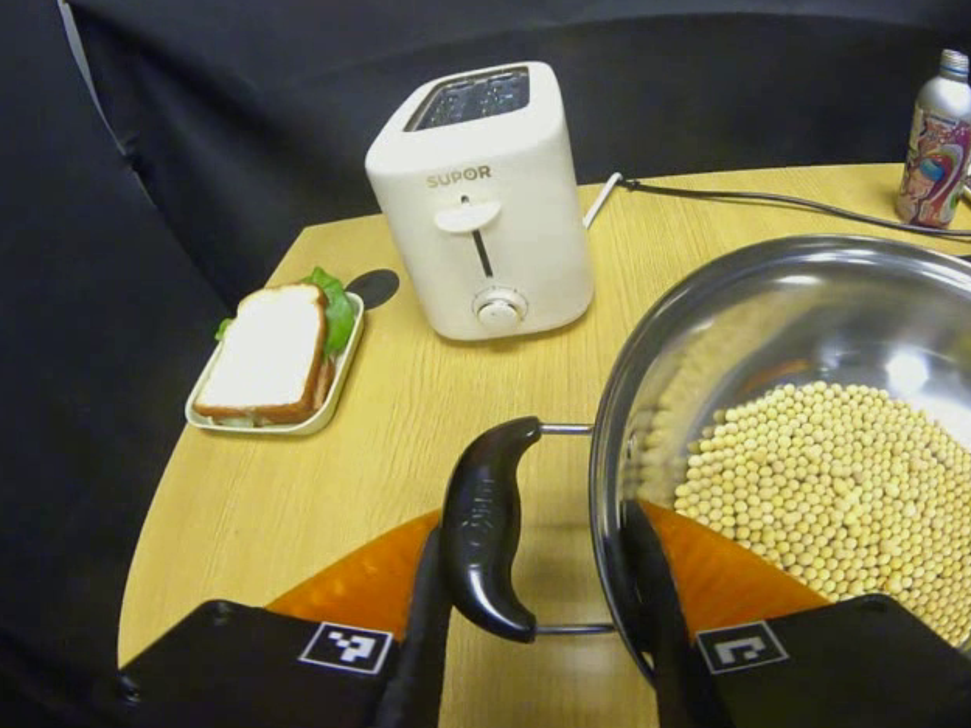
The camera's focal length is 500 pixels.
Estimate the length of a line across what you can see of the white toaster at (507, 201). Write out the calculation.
Physical span ≈ 11.2 cm
Edge pixels: (386, 226), (577, 187)
Apparent span = √((577 − 386)² + (226 − 187)²) = 195 px
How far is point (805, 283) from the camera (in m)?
0.21
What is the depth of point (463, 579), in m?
0.10
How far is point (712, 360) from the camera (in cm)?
21.3
